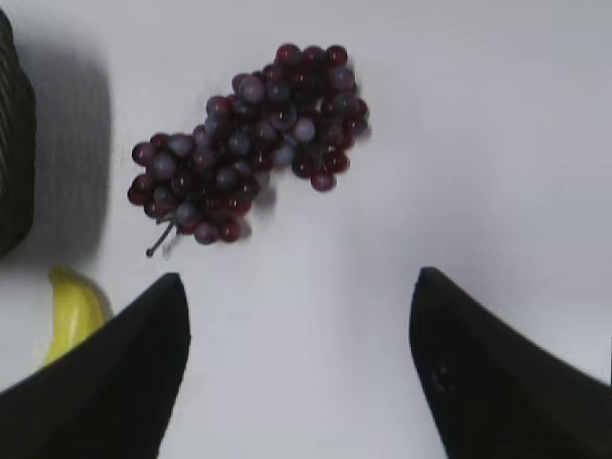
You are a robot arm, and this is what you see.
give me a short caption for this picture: gripper over fruit on a white surface
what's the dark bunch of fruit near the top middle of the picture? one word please grapes
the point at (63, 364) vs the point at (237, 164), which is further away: The point at (237, 164)
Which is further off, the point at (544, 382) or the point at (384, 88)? The point at (384, 88)
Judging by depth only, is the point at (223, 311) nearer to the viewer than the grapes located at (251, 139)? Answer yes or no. No
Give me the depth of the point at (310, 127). 30.1 centimetres
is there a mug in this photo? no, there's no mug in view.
